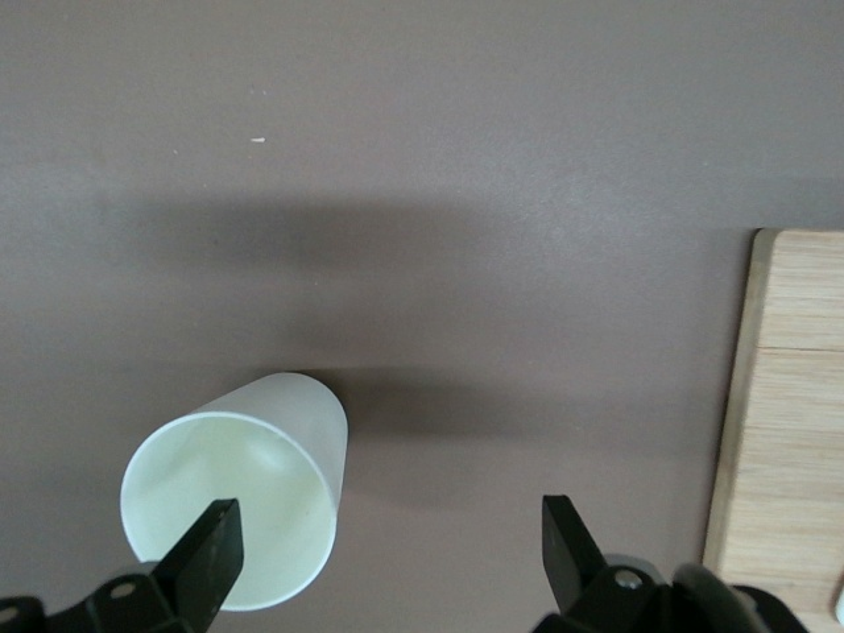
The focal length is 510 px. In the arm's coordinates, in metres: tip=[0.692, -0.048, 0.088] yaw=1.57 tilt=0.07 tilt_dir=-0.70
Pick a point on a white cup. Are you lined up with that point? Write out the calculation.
White cup: at (265, 445)
Where the gripper would land: (409, 409)
Offset right in the image: about -0.073 m
Offset up in the image: about -0.019 m
Image right, in the arm's axes = (cos(yaw), sin(yaw)) = (cos(1.57), sin(1.57)) = (0.001, 1.000)
Image up, in the arm's axes = (-sin(yaw), cos(yaw)) = (-1.000, 0.001)
Move = offset right * image right + offset up * image up = -0.073 * (0.001, 1.000) + (-0.019) * (-1.000, 0.001) = (0.019, -0.073) m
Goal = tip + move = (0.692, -0.048) + (0.019, -0.073) = (0.711, -0.121) m
Length of the move = sqrt(0.019^2 + (-0.073)^2) = 0.075 m
Lined up (within 0.02 m)? 0.075 >= 0.02, so no
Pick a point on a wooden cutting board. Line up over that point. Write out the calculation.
Wooden cutting board: at (774, 537)
Where the gripper would land: (409, 409)
Offset right in the image: about 0.175 m
Offset up in the image: about -0.060 m
Image right, in the arm's axes = (cos(yaw), sin(yaw)) = (cos(1.57), sin(1.57)) = (0.001, 1.000)
Image up, in the arm's axes = (-sin(yaw), cos(yaw)) = (-1.000, 0.001)
Move = offset right * image right + offset up * image up = 0.175 * (0.001, 1.000) + (-0.060) * (-1.000, 0.001) = (0.060, 0.175) m
Goal = tip + move = (0.692, -0.048) + (0.060, 0.175) = (0.752, 0.127) m
Length of the move = sqrt(0.060^2 + 0.175^2) = 0.185 m
Already lined up (within 0.02 m)? 0.185 >= 0.02, so no
